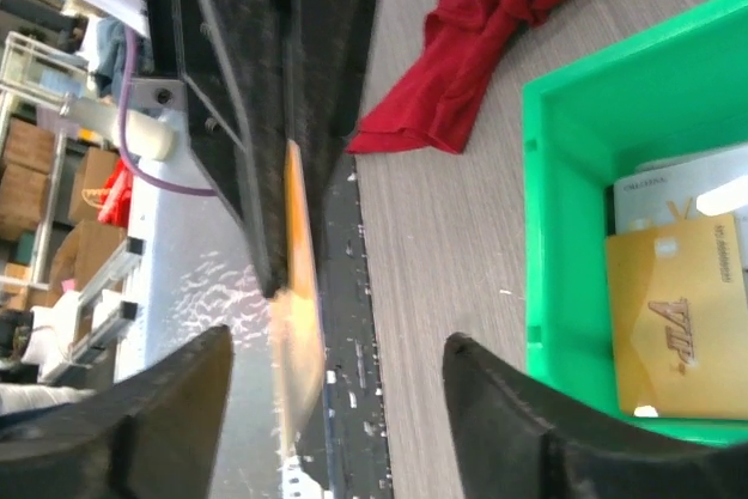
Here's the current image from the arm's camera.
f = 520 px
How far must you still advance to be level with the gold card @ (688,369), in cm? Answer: Roughly 2.7 centimeters
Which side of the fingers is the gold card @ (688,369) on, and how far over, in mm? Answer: 147 millimeters right
